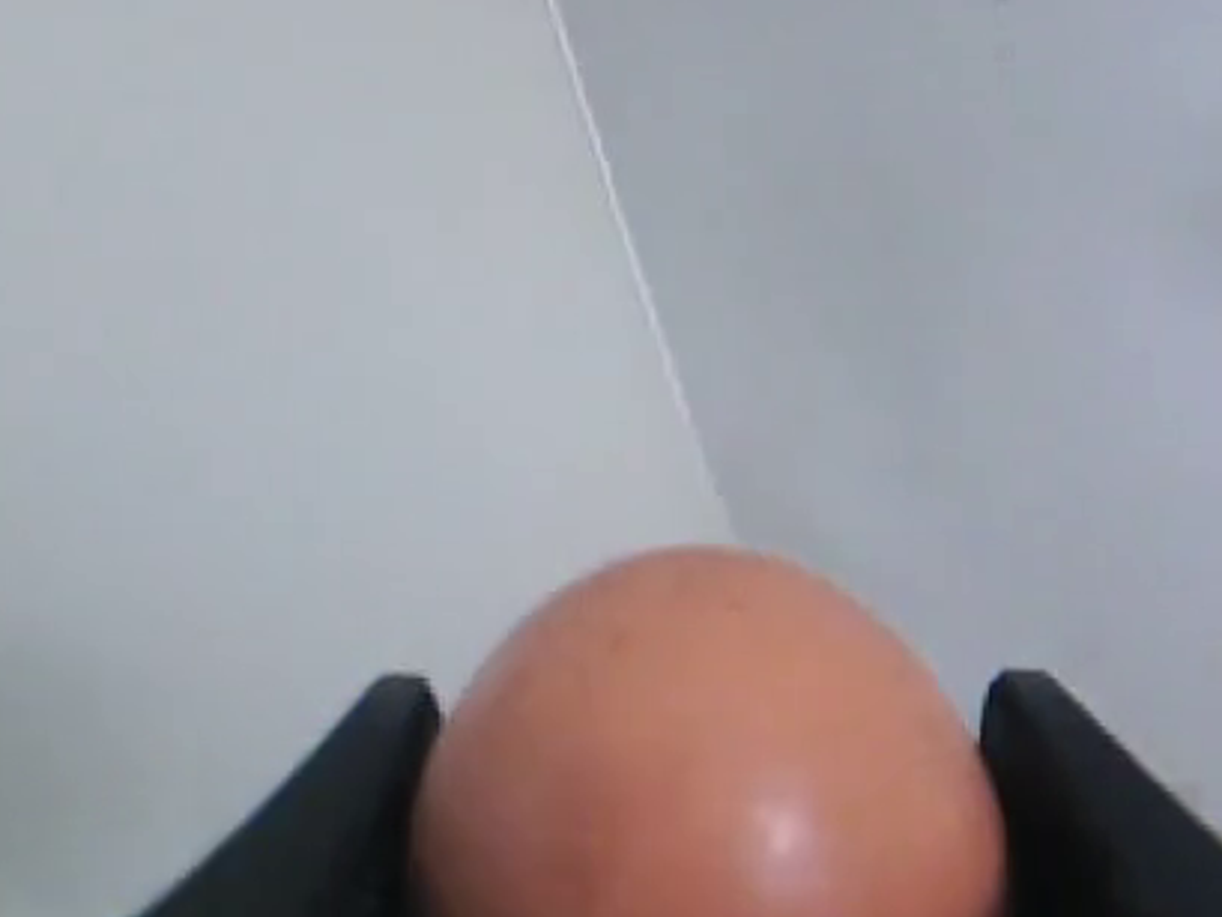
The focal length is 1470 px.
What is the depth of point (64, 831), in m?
0.698
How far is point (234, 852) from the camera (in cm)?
9.1
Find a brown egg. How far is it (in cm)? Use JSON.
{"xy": [706, 834], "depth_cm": 8.7}
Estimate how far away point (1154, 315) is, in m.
0.577
